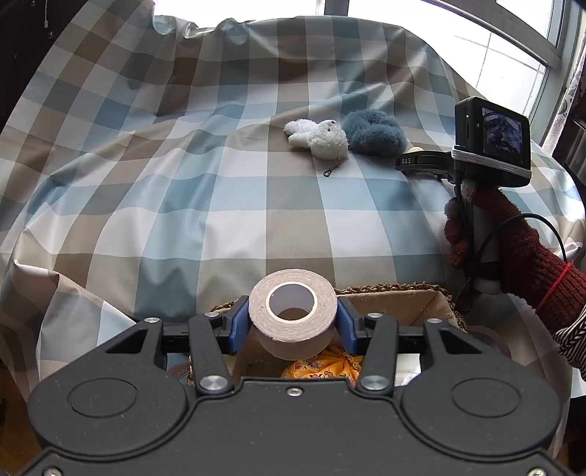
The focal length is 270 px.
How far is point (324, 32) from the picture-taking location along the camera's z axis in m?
0.473

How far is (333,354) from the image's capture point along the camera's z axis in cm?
24.7

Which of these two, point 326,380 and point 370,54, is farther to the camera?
point 370,54

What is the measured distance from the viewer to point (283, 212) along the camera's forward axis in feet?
0.942

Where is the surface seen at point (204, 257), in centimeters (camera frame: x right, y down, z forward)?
(-8.4, 1.8, 24.4)

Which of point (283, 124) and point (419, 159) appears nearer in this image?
point (419, 159)

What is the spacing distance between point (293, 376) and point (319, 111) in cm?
39.9

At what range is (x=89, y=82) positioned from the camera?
1.161 feet

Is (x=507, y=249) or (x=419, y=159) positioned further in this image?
(x=419, y=159)

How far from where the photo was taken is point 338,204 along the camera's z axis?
0.301 m

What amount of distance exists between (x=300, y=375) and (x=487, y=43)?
12.319ft

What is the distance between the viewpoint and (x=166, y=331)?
0.292 ft

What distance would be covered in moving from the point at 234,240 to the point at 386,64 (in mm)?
527

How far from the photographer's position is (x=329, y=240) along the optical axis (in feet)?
0.871

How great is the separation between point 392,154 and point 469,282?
22.3 cm

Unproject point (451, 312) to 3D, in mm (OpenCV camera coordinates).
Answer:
(145, 68, 217)

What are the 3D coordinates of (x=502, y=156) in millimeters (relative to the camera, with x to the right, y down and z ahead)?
(164, -65, 163)

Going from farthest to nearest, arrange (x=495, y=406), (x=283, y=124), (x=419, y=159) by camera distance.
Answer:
1. (x=283, y=124)
2. (x=419, y=159)
3. (x=495, y=406)

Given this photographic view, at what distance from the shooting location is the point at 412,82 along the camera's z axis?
493 mm

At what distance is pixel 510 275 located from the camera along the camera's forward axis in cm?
19.3

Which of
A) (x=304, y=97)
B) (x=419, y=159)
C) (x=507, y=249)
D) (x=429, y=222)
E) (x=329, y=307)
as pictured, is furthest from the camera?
(x=304, y=97)

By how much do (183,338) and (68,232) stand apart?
0.282 metres

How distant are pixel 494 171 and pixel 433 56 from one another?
558mm
